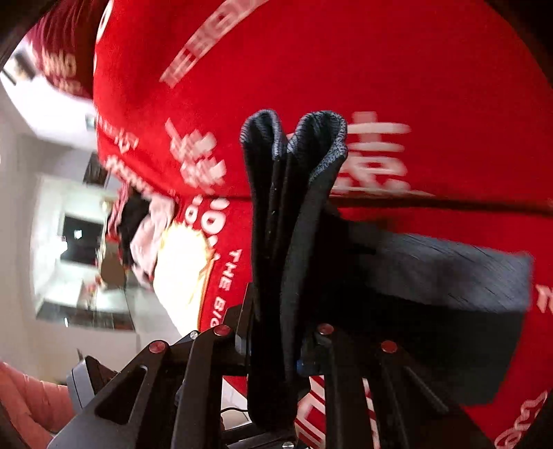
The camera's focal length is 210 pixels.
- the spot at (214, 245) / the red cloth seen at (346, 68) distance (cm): 49
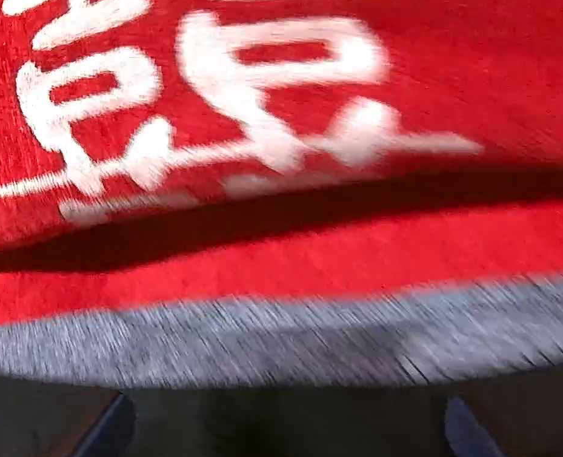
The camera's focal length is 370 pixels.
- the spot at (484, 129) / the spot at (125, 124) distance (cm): 9
